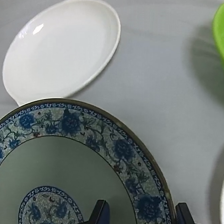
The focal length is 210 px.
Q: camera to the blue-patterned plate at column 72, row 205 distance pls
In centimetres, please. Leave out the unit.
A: 12.3
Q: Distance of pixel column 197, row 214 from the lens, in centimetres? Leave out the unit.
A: 13.3
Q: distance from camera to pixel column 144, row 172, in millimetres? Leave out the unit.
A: 107
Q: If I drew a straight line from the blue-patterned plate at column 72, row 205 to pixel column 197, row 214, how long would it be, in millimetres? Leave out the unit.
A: 95
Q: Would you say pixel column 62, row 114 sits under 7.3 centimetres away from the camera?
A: no
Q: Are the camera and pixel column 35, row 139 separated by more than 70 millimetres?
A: yes
